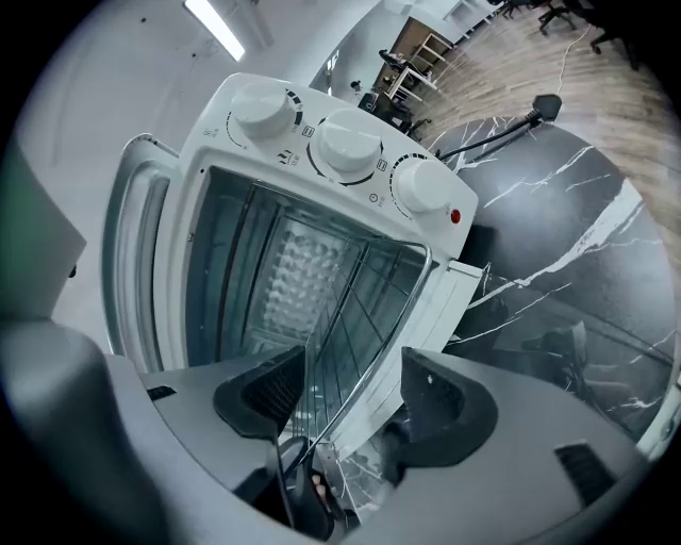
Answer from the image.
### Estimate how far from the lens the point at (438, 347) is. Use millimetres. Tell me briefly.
The point at (438, 347) sits about 119 mm away.

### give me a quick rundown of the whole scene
A white countertop oven sits open on a dark, white-veined round table, with a wire rack visible inside. Two black-tipped gripper jaws are in front of its opening. Behind it is a room with chairs, a light-colored floor and a bright ceiling light.

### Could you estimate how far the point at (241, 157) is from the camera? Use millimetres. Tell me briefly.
Approximately 79 mm.

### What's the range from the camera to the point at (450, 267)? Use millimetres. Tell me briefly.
133 mm.

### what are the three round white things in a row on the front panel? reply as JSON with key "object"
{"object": "control knobs"}

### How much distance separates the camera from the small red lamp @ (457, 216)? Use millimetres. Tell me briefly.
Somewhere near 121 mm.

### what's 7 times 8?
56

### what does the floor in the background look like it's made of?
It looks like wood or wood-effect planks.

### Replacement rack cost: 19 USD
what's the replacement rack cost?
19 USD

